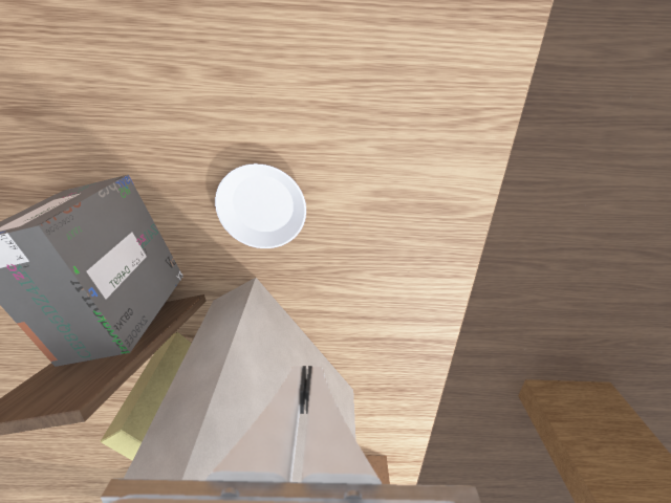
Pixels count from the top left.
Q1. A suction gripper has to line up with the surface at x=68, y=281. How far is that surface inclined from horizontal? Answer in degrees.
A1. 0

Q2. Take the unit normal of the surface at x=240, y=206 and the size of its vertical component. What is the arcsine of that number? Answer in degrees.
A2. 90

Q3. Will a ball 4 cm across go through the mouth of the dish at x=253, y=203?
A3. Yep

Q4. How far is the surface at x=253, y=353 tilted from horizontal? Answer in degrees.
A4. 90

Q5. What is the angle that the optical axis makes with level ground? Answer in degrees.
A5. 61

